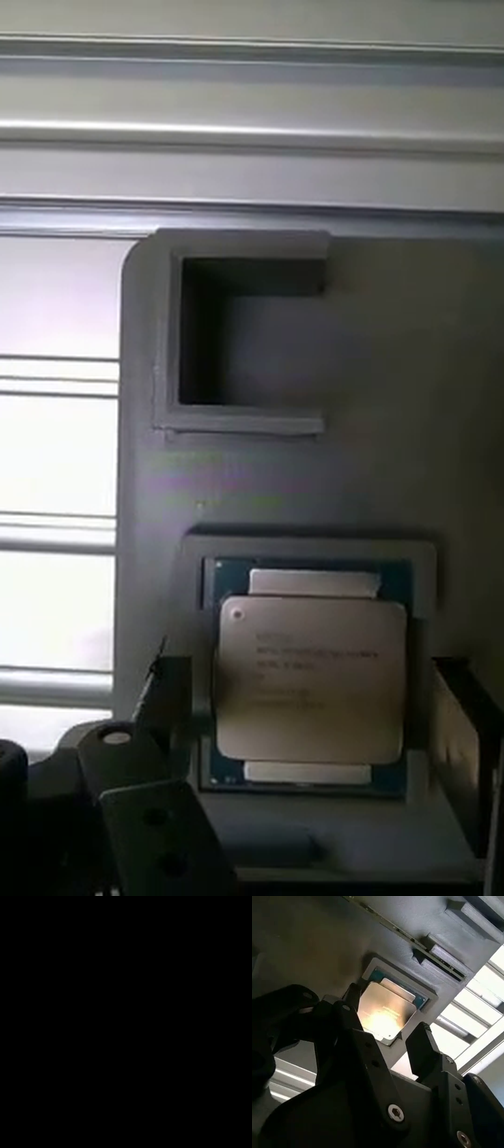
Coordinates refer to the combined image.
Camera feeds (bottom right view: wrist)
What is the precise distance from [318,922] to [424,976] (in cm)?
8.4

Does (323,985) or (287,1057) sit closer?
(323,985)

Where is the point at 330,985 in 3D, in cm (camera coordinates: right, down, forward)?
(-3.7, -2.8, 16.1)

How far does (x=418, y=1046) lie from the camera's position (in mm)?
143

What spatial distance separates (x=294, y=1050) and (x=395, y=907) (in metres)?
0.15

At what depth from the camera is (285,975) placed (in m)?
0.16

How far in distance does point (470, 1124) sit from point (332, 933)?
0.441 feet

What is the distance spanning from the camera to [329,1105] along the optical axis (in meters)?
0.07

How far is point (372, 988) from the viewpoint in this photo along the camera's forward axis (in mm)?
148

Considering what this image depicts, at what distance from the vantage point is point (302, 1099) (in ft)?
0.21

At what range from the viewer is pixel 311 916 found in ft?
0.44

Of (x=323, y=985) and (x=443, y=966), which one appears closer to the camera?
(x=443, y=966)

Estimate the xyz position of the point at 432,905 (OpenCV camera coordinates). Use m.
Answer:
(0.035, -0.075, 0.132)

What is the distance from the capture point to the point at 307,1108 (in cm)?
6.1

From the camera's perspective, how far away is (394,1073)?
88 mm

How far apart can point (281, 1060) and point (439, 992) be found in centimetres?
16.7

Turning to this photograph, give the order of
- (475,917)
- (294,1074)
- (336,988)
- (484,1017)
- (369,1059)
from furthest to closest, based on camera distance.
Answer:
(294,1074) > (484,1017) > (336,988) > (475,917) > (369,1059)

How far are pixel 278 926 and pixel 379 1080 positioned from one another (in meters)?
0.13

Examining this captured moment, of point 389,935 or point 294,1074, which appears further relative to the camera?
point 294,1074

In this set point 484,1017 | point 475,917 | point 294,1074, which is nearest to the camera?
point 475,917

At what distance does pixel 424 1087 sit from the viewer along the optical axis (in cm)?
9.1

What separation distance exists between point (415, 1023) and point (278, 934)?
0.12 metres

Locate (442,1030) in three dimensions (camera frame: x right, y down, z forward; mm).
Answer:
(60, 8, 195)
